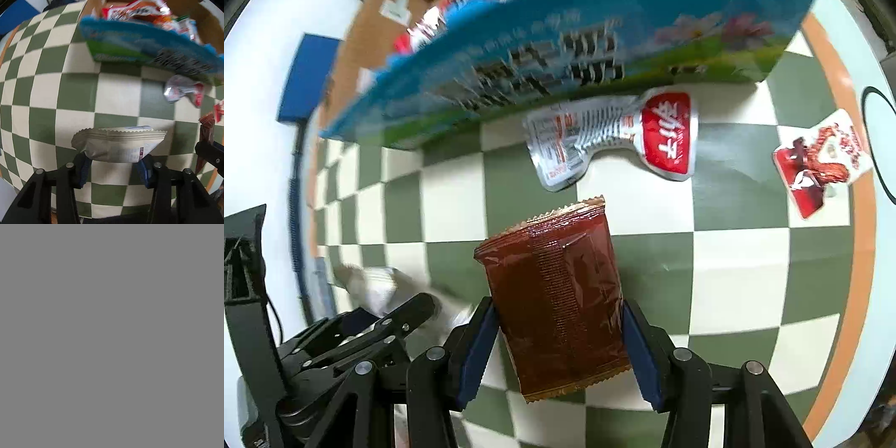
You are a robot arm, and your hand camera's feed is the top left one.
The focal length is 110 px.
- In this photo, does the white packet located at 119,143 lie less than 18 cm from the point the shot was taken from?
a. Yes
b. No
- a
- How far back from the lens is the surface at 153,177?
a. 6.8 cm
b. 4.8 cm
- a
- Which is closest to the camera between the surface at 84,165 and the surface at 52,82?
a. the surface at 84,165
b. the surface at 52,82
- a
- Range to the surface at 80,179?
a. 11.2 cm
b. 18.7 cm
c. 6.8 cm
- c
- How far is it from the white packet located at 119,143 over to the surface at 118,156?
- 1.2 cm.
